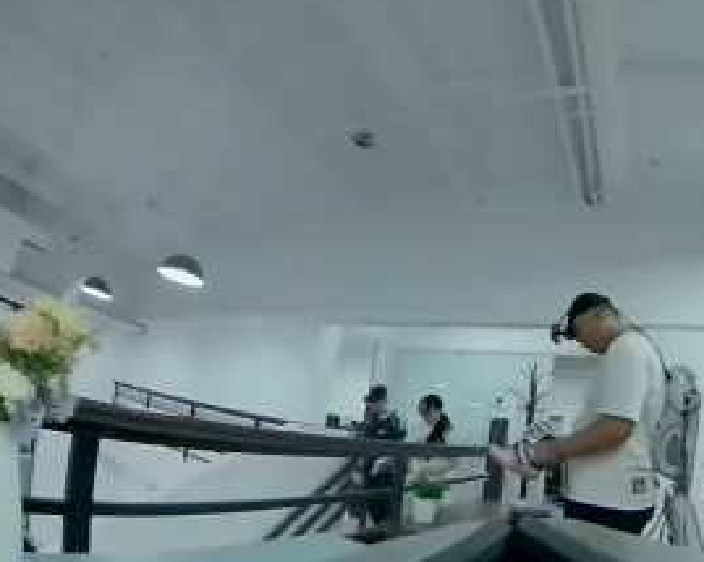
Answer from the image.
1. i need the depth for the point at (681,265)
Give it in metres. Round it. Format: JSON
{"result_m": 2.6}
2. Going by depth from the camera, is the point at (278,247) the nearer one relative to the point at (354,1)? Format: JSON
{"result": false}
3. From where this photo was taken, how far away is the point at (668,14), in metres? Round it. Format: JSON
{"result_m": 1.6}
4. I'm checking: the point at (595,82) further than 1.2 m from the camera? Format: JSON
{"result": true}
5. What distance separates the point at (396,291) from the camera, in metres? Round it. Format: JSON
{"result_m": 4.2}
6. At what distance from the camera does the point at (294,202) appear, in metres? Round it. Format: JSON
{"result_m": 5.2}
7. What's the straight distance from the point at (668,14) over to the point at (354,1), in metres? Round it. Format: JSON
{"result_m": 2.0}
